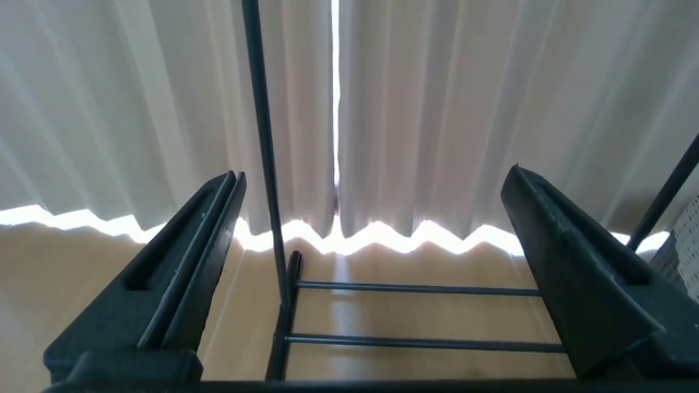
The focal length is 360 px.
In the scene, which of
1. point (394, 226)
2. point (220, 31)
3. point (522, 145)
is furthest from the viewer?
point (394, 226)

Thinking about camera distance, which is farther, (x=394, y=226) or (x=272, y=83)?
(x=394, y=226)

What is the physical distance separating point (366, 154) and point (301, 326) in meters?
0.47

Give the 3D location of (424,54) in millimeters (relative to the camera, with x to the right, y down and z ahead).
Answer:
(172, -303, 762)

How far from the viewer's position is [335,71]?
0.81m

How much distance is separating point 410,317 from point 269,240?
0.47m

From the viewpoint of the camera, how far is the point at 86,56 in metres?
0.81

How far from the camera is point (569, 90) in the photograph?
2.636 ft

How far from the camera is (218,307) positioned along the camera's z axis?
2.928 feet

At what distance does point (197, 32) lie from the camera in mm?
775

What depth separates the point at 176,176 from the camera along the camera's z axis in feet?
3.36

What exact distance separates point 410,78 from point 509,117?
0.26 meters

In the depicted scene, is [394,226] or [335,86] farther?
[394,226]

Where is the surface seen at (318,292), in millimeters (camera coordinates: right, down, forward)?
(-70, 260, 937)

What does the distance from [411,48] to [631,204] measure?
78.0cm

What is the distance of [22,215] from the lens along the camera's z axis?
1156 millimetres

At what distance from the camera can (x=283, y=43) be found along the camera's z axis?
2.605ft

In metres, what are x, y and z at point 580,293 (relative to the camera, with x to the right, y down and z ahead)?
(0.098, 0.041, 0.144)

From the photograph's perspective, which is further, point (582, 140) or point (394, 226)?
point (394, 226)

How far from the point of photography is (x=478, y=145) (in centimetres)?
87.7

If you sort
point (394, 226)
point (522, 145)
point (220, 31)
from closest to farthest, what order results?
point (220, 31)
point (522, 145)
point (394, 226)

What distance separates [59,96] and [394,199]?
0.91 metres

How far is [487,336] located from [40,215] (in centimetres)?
140.2
